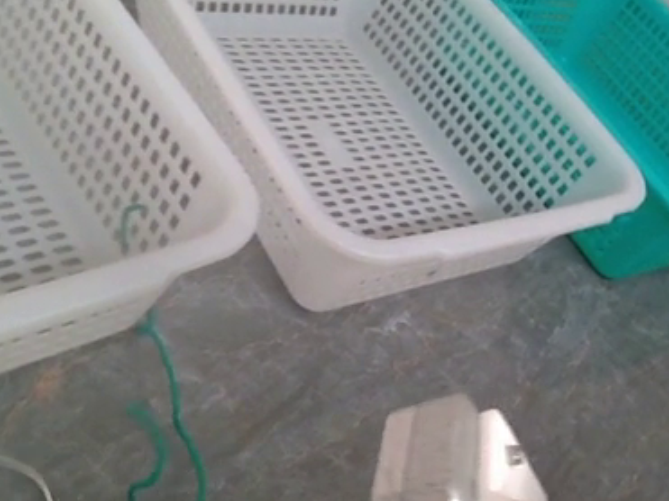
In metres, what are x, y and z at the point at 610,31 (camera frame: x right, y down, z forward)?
(0.292, -0.231, 0.747)

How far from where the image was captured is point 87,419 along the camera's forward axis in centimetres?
34.1

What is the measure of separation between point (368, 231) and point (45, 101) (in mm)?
212

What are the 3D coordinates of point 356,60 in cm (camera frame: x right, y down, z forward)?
(2.0, -16.3, 62.6)

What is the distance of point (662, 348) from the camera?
0.524 meters

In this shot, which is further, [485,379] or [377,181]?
[377,181]

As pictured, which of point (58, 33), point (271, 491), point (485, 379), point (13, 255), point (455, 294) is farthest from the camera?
point (455, 294)

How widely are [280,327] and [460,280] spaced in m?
0.146

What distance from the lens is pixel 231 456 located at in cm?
35.2

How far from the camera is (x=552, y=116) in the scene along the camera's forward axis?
0.511m

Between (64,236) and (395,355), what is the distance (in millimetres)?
201

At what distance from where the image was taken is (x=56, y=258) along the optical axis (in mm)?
388

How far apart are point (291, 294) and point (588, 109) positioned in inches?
9.77

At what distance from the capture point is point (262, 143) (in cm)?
35.2

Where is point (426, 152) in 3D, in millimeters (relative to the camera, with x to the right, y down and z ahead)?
(75, -78, 572)

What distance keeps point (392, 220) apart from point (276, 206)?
144 millimetres

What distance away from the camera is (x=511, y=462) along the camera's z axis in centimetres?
17.4

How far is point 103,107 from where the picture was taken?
38.7 centimetres

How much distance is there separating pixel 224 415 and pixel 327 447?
0.057m

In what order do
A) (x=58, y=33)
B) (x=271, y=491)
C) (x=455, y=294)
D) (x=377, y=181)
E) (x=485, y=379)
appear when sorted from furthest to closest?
(x=377, y=181) > (x=455, y=294) > (x=485, y=379) > (x=58, y=33) > (x=271, y=491)

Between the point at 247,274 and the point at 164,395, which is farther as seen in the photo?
the point at 247,274

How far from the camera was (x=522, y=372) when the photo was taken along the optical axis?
45.7 cm

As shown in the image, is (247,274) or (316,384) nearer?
(316,384)
